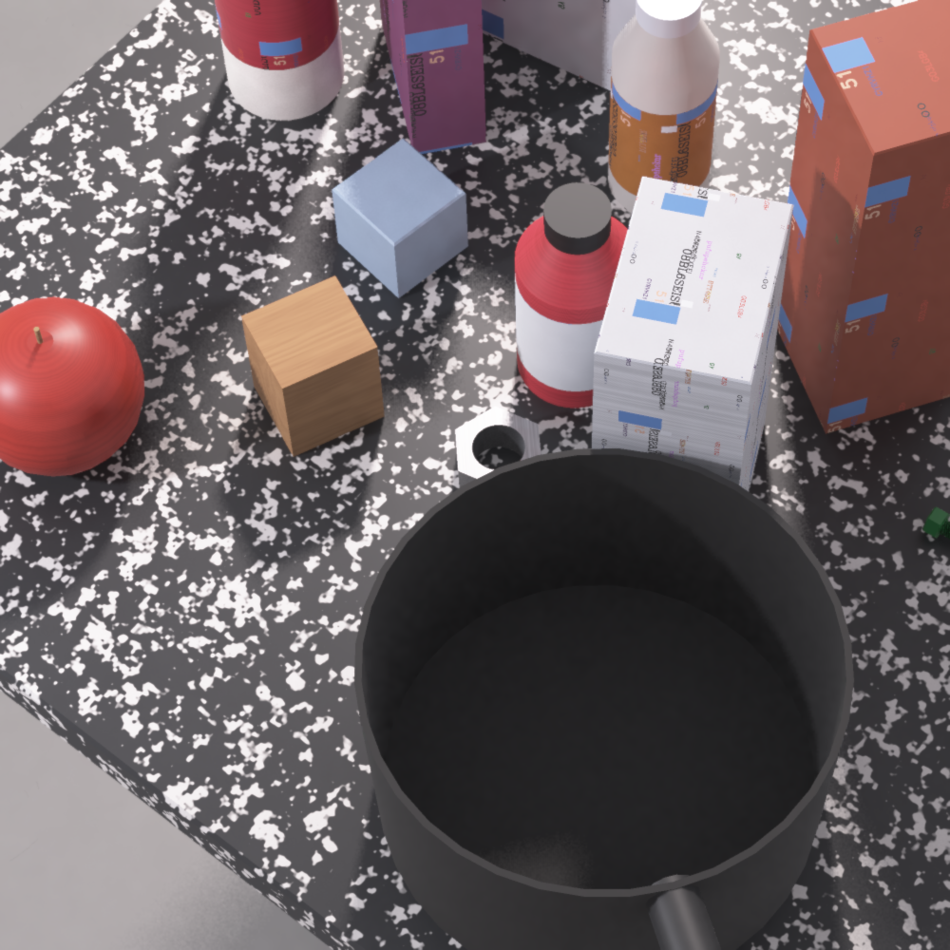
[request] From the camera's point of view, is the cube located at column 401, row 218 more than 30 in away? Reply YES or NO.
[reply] YES
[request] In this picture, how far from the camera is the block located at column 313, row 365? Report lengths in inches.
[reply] About 47.4 in
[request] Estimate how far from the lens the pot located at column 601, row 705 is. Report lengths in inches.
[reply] About 46.3 in
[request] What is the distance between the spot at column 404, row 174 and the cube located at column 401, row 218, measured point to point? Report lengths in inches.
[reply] About 1.0 in
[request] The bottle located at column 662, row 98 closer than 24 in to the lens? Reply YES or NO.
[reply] NO
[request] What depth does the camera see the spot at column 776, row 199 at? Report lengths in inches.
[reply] About 51.9 in
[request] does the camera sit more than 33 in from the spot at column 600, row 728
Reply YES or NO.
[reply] YES
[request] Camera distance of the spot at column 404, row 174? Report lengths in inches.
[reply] About 50.2 in
